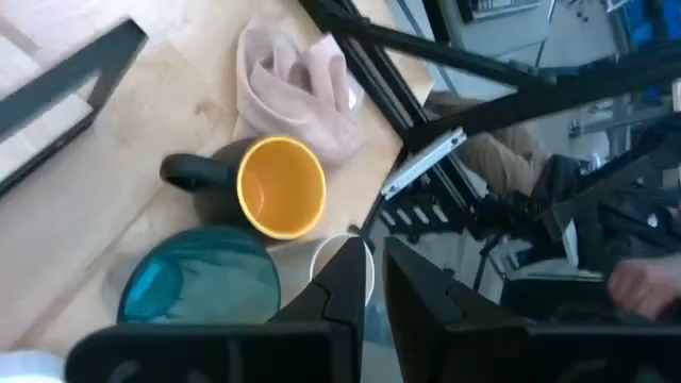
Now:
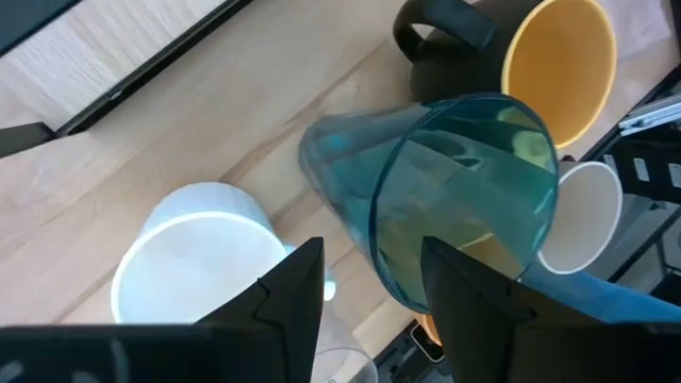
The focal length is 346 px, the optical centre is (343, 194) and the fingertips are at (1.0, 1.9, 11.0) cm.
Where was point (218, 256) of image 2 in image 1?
out of view
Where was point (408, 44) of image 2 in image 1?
[182, 182]
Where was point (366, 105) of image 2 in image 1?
[160, 236]
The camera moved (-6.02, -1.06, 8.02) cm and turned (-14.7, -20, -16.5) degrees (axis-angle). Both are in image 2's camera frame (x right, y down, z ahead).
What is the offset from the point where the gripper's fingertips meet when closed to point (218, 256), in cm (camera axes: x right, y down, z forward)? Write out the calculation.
Same point in image 1: out of view, so can't triangulate
Depth by eye ≈ 16.9 cm
Right of the camera = (x - centre x) × depth / focal length = (218 - 343) × 16.9 / 346 = -6.1 cm
Down from the camera = (y - centre y) × depth / focal length = (256 - 194) × 16.9 / 346 = 3.0 cm
Offset = (right, down, depth) - fingertips = (-6.1, 3.0, 16.9) - (1.0, 1.9, 11.0) = (-7.1, 1.1, 5.9) cm
Between the fingers? no
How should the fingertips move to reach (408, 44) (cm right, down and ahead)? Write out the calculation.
Same point in image 1: (182, 182)
Lens distortion: small
Corrected for the turn = (182, 182) rotated by (14.7, 20, 16.5) degrees = (329, 68)
Parallax in x = 329 - 408 = -79 px
Pixels from centre = 329 - 343 = -14 px
Depth = (focal length × move right - pixels from centre × move ahead) / parallax = (346 × (-6.02) - (-14) × 8.02) / (-79) = (-2082.92 - (-112.28)) / (-79) = -1970.64 / (-79) = 24.9 cm
Right of the camera = (x - centre x) × depth / focal length = (408 - 343) × 24.9 / 346 = 4.7 cm
Down from the camera = (y - centre y) × depth / focal length = (44 - 194) × 24.9 / 346 = -10.8 cm
Offset = (right, down, depth) - fingertips = (4.7, -10.8, 24.9) - (1.0, 1.9, 11.0) = (3.7, -12.7, 13.9) cm
Between the fingers? no
